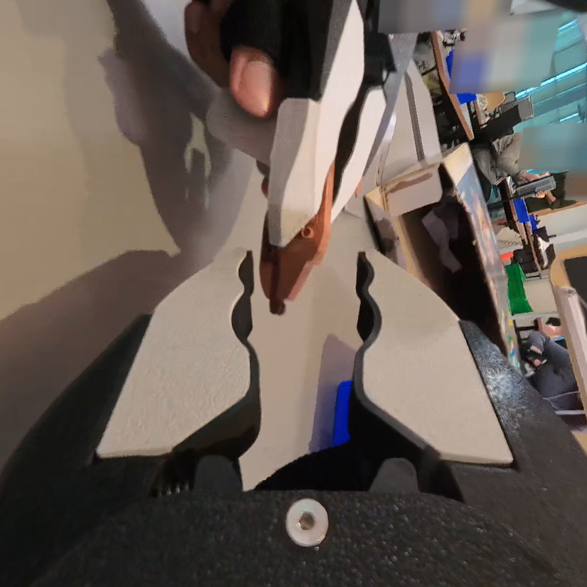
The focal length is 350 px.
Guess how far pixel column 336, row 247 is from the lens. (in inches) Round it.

About 12 inches.

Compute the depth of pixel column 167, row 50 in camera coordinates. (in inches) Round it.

About 8 inches.

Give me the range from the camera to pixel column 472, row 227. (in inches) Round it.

It's 16 inches away.

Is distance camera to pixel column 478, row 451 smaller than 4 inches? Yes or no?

Yes.

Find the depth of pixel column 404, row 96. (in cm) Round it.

That's 62 centimetres.

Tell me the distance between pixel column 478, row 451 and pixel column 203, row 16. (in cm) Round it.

I get 21 centimetres.

